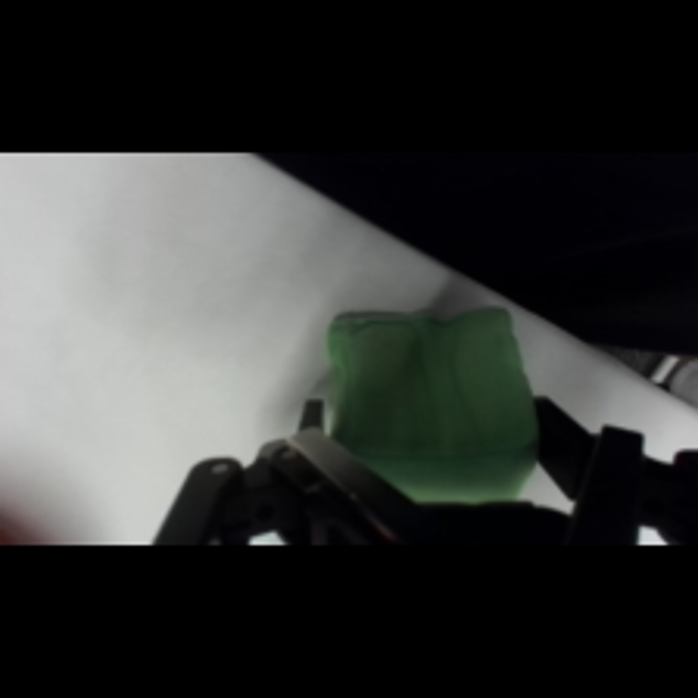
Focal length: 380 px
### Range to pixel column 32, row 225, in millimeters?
164 mm

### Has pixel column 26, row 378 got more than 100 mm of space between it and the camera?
Yes

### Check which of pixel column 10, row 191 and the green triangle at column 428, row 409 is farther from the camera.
Pixel column 10, row 191

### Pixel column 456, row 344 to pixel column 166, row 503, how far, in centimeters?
16 cm

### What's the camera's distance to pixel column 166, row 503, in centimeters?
19 cm

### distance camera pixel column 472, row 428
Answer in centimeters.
13 cm

